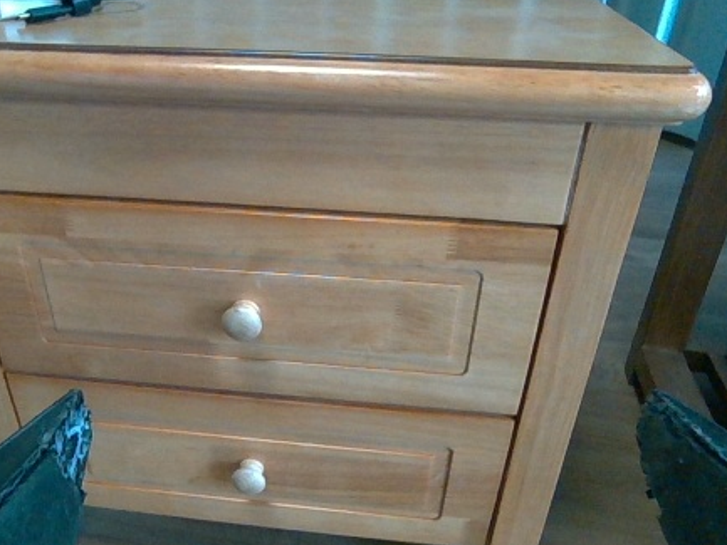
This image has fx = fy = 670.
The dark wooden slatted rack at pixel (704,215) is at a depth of 0.762 m.
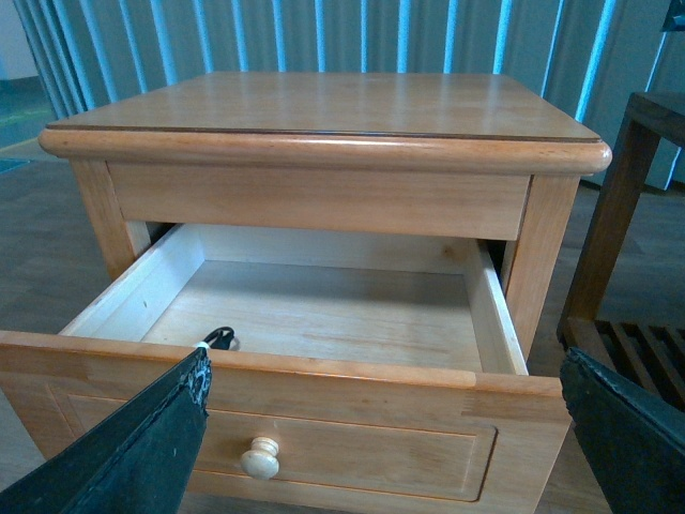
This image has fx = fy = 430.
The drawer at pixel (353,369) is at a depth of 0.245 m.
